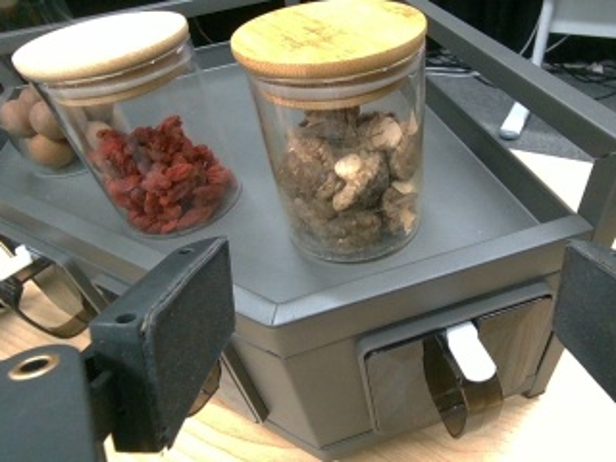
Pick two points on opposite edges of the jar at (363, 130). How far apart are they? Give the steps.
True span ≈ 5.8 cm
Edges: (262, 130), (422, 130)
Apparent span = 422 - 262 = 160 px
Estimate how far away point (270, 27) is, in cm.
14.7
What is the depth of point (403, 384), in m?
0.185
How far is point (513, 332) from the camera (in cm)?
17.9
